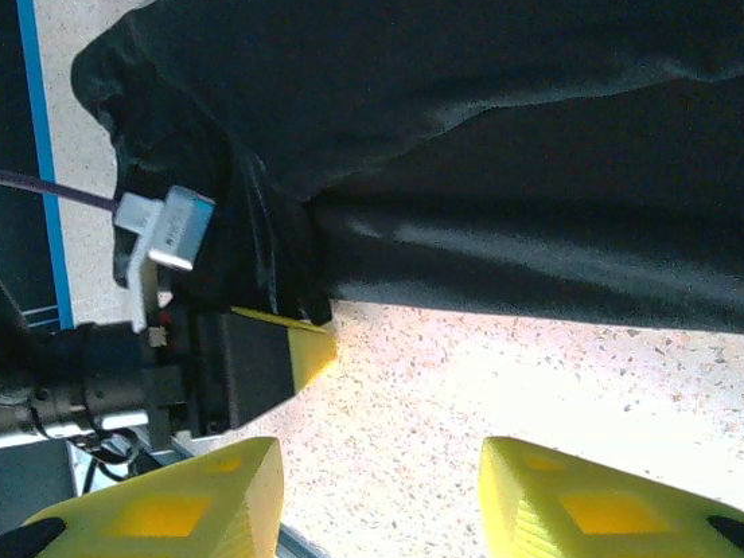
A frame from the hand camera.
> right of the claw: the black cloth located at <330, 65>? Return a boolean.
false
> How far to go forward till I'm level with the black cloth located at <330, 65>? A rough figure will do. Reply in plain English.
In the gripper's forward direction, the gap from the tips to the black cloth located at <330, 65> measures 235 millimetres.
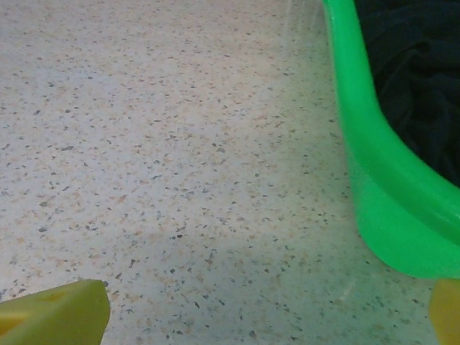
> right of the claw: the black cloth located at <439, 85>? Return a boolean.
true
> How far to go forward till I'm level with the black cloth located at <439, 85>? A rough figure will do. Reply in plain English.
In the gripper's forward direction, the gap from the tips to the black cloth located at <439, 85> measures 147 millimetres.
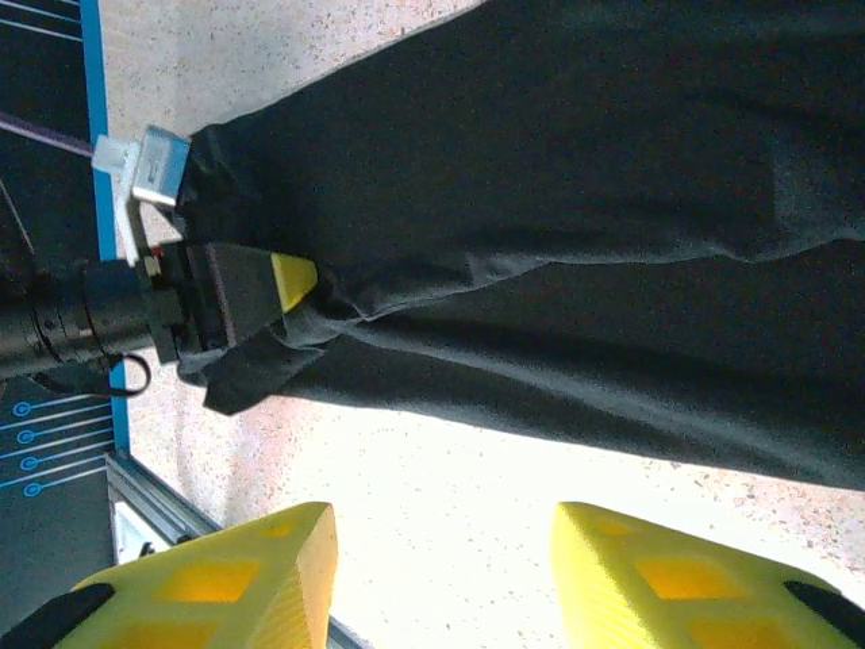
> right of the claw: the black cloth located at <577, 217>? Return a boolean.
true
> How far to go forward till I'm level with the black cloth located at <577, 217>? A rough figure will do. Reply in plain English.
In the gripper's forward direction, the gap from the tips to the black cloth located at <577, 217> measures 174 millimetres.
